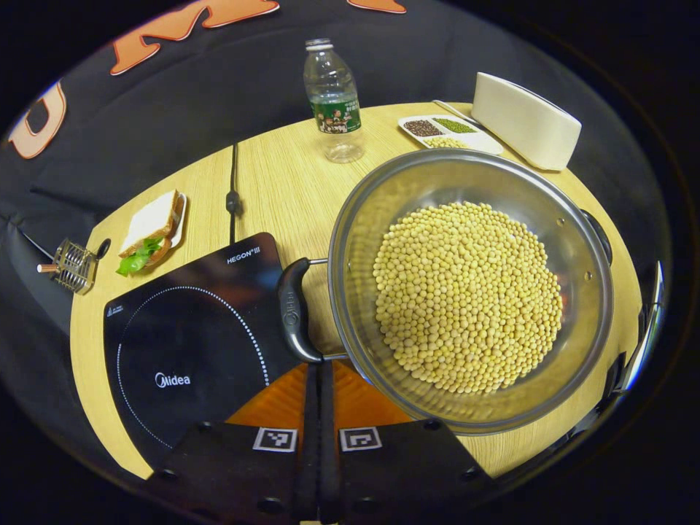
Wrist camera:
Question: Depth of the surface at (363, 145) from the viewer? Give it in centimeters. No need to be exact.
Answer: 31 cm

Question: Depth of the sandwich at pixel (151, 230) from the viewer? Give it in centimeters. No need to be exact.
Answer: 23 cm

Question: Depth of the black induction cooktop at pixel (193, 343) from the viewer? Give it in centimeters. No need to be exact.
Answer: 15 cm

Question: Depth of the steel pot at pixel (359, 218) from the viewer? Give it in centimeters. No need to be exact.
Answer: 18 cm

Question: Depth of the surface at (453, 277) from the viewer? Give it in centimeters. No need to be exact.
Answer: 20 cm

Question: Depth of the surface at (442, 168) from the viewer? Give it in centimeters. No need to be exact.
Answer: 21 cm

